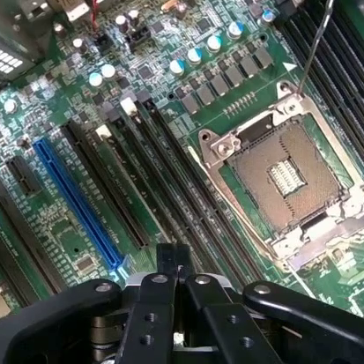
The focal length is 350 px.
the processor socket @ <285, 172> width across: 8 cm.
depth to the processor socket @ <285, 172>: 21 cm.
